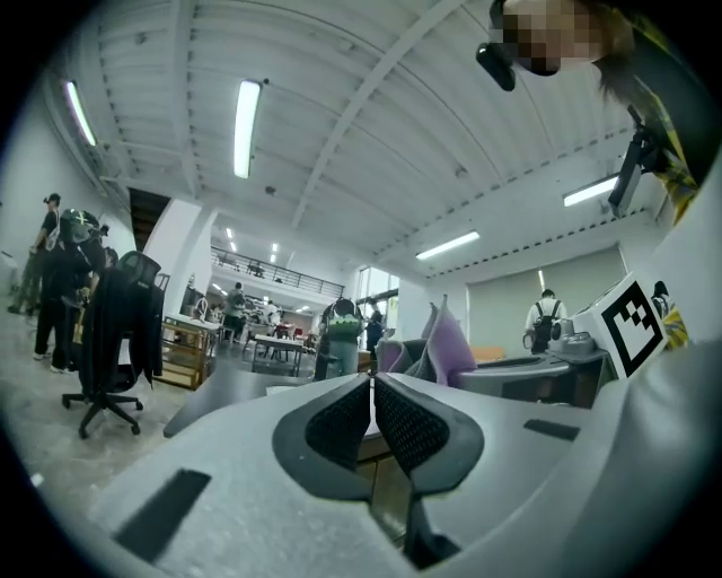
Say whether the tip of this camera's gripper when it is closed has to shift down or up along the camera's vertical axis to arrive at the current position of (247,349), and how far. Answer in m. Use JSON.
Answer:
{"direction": "down", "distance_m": 1.239}

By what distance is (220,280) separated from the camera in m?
3.414

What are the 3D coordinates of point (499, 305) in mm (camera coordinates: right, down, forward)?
(2892, 370, 3219)

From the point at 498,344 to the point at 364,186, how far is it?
392.6 cm

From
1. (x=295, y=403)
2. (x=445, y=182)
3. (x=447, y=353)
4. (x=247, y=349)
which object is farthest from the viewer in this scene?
(x=247, y=349)

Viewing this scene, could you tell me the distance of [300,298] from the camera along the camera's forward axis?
12.992 feet

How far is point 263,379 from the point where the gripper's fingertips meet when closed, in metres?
0.635

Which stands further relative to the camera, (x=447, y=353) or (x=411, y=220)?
(x=411, y=220)

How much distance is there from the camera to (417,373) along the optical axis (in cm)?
13.4

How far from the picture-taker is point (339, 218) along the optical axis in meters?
2.847

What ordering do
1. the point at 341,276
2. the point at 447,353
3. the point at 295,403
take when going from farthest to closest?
the point at 341,276
the point at 447,353
the point at 295,403

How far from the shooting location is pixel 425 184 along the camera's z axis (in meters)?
1.970

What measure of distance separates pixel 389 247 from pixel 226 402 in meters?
3.542

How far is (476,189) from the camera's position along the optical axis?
1.851 metres

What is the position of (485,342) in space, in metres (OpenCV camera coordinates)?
(2.603, 1.198, 3.254)

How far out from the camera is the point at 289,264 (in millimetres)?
3890

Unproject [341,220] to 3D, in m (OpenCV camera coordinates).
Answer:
(-0.472, -1.208, 2.892)

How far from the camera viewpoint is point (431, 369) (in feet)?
0.422

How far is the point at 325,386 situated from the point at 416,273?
15.403 feet

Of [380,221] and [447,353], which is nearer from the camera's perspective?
[447,353]

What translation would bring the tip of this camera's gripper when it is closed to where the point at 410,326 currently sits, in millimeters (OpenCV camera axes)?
(1154, 1002, 4461)

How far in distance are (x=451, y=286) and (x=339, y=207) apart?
334.5 centimetres

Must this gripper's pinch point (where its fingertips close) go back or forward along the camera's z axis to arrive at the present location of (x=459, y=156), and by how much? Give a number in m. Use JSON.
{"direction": "forward", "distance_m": 1.378}

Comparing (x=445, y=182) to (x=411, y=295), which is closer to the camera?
(x=445, y=182)

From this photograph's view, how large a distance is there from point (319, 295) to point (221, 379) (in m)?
3.808

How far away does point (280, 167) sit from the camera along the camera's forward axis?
1872mm

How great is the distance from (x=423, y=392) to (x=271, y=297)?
4431mm
